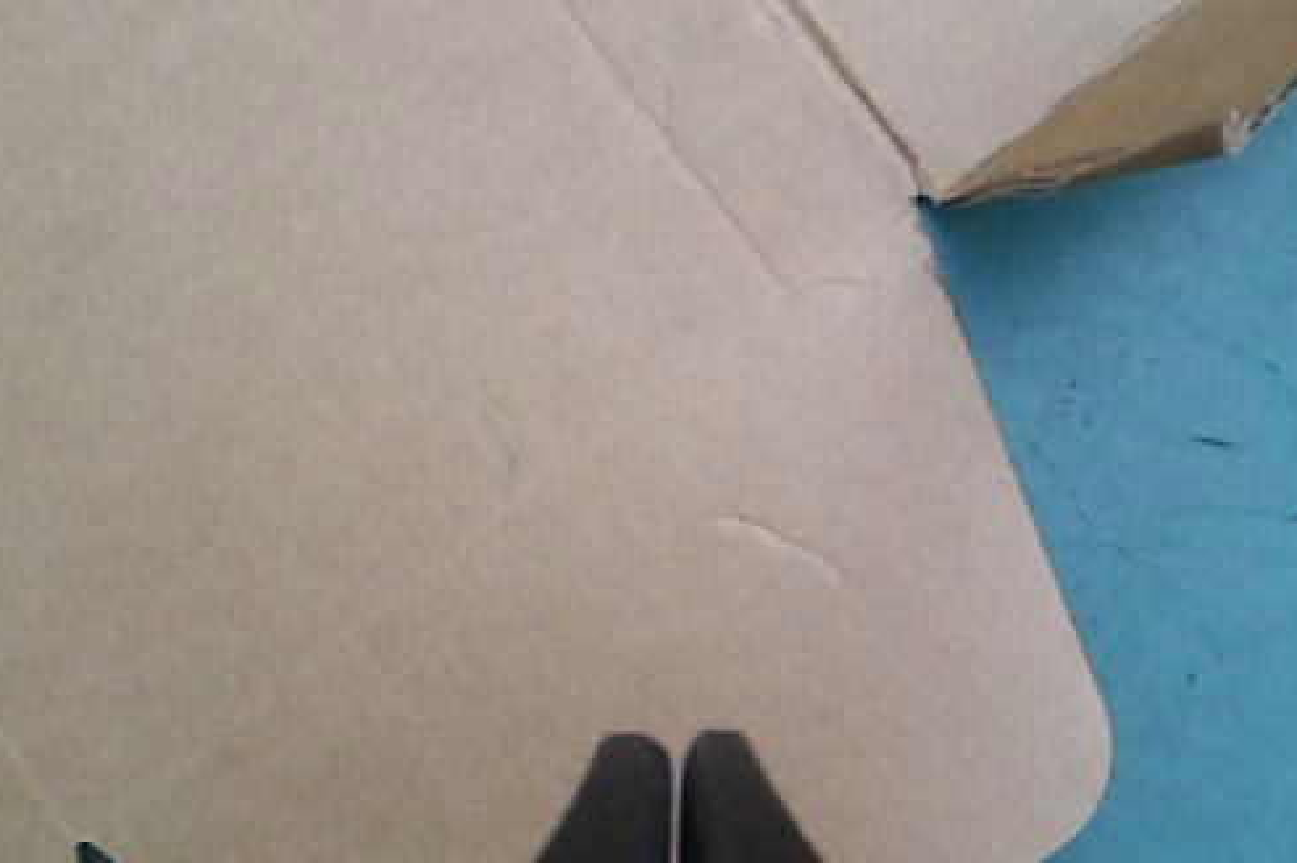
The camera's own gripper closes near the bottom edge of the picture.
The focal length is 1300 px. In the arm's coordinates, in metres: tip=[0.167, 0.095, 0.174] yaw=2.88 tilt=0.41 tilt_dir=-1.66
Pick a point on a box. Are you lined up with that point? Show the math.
Box: pixel (343, 314)
Where the gripper would land: (698, 704)
Error right in the image ≈ -0.062 m
Error up in the image ≈ 0.064 m
Image right, in the arm's axes = (cos(yaw), sin(yaw)) = (cos(2.88), sin(2.88)) = (-0.966, 0.259)
Image up, in the arm's axes = (-sin(yaw), cos(yaw)) = (-0.259, -0.966)
Move = error right × image right + error up × image up = -0.062 × (-0.966, 0.259) + 0.064 × (-0.259, -0.966) = (0.043, -0.078) m
New position = tip + move = (0.167, 0.095) + (0.043, -0.078) = (0.210, 0.017) m
Length of the move = √(0.043² + (-0.078)²) = 0.089 m
Lined up (within 0.02 m)? 0.089 ≥ 0.02, so no
